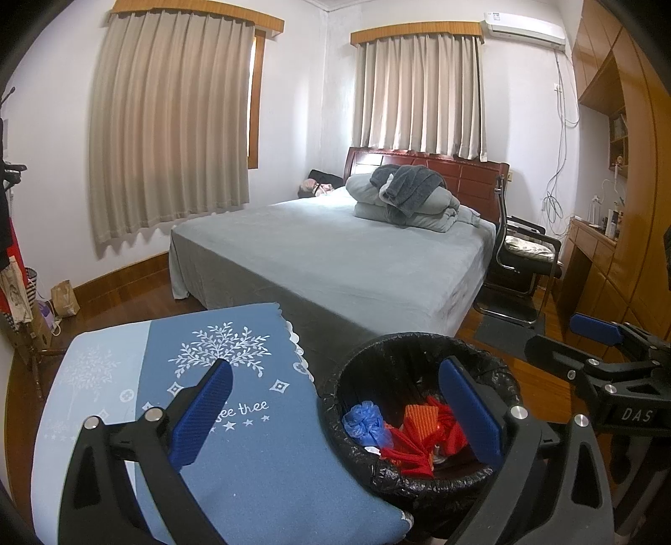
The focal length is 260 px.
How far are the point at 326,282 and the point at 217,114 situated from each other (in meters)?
2.04

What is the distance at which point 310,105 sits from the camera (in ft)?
8.59

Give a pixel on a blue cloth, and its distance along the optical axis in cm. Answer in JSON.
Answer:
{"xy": [235, 461], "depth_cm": 26.2}

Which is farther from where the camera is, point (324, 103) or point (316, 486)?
point (324, 103)

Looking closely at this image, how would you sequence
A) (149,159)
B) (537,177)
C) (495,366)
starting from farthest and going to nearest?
(537,177)
(149,159)
(495,366)

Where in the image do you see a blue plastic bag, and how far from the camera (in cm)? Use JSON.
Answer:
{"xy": [363, 421], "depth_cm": 38.6}

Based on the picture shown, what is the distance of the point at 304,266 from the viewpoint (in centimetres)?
93.1

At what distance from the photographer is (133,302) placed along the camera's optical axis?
1.51m

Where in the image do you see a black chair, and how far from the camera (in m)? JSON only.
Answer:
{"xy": [520, 260], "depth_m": 1.292}

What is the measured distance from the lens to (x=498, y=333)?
130.5 cm

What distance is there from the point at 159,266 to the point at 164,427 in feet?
7.73

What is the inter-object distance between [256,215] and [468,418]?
180.1 centimetres

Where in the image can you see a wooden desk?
(587, 251)

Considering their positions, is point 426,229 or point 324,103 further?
point 324,103

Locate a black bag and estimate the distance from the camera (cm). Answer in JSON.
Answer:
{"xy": [369, 365], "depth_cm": 45.4}

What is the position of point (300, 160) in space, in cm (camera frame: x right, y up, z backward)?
(-42.1, 152.2, -285.2)

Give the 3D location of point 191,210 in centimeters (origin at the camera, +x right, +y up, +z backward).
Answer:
(-126.2, 65.7, -192.6)

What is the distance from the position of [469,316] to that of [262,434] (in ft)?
4.97

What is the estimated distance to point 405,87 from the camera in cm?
200.2

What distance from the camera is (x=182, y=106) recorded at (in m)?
1.45

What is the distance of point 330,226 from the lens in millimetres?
1502

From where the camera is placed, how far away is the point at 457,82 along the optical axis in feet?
5.47
